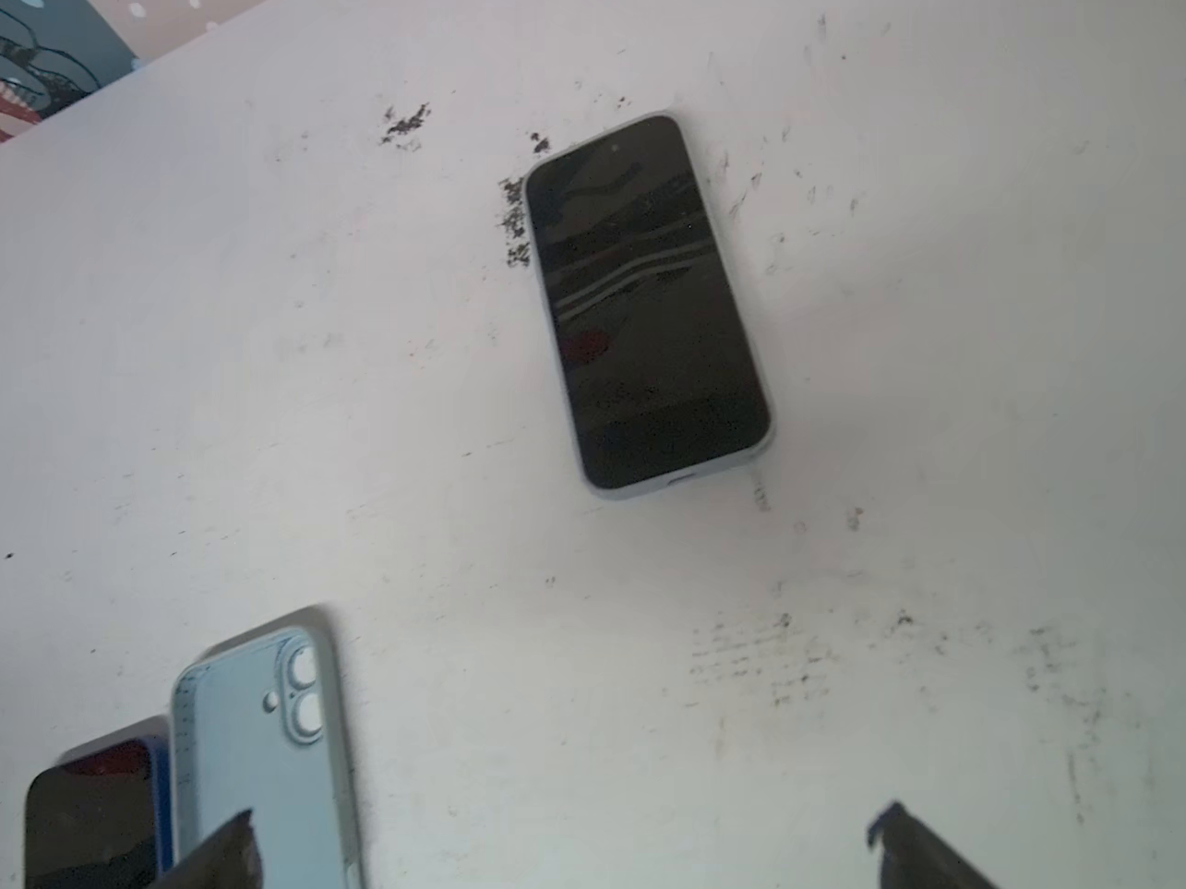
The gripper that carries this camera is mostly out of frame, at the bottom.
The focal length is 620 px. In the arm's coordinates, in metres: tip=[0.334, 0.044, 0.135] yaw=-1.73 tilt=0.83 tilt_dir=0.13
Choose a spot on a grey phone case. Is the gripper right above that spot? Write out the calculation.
Grey phone case: at (257, 758)
Going straight down, the gripper lands at: (683, 781)
Gap right in the image ≈ -0.171 m
Gap up in the image ≈ 0.002 m
Image right, in the arm's axes = (cos(yaw), sin(yaw)) = (cos(-1.73), sin(-1.73)) = (-0.159, -0.987)
Image up, in the arm's axes = (-sin(yaw), cos(yaw)) = (0.987, -0.159)
Move = gap right × image right + gap up × image up = -0.171 × (-0.159, -0.987) + 0.002 × (0.987, -0.159) = (0.029, 0.168) m
Goal = tip + move = (0.334, 0.044) + (0.029, 0.168) = (0.363, 0.212) m
Length of the move = √(0.029² + 0.168²) = 0.170 m
Lined up (within 0.02 m)? 0.170 ≥ 0.02, so no
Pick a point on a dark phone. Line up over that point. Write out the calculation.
Dark phone: at (644, 315)
Going straight down, the gripper lands at: (683, 781)
Gap right in the image ≈ -0.005 m
Gap up in the image ≈ 0.159 m
Image right, in the arm's axes = (cos(yaw), sin(yaw)) = (cos(-1.73), sin(-1.73)) = (-0.159, -0.987)
Image up, in the arm's axes = (-sin(yaw), cos(yaw)) = (0.987, -0.159)
Move = gap right × image right + gap up × image up = -0.005 × (-0.159, -0.987) + 0.159 × (0.987, -0.159) = (0.158, -0.020) m
Goal = tip + move = (0.334, 0.044) + (0.158, -0.020) = (0.492, 0.024) m
Length of the move = √(0.158² + (-0.020)²) = 0.159 m
Lined up before moving (within 0.02 m)? 0.159 ≥ 0.02, so no
